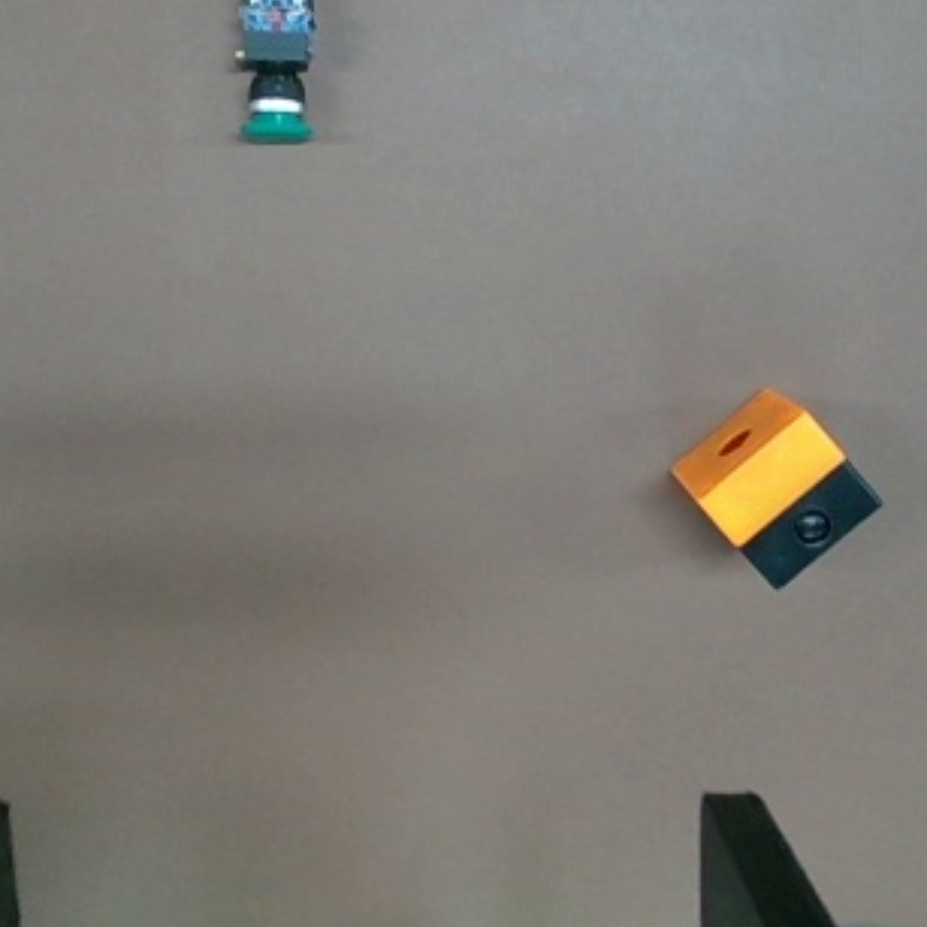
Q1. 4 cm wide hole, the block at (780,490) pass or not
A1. No

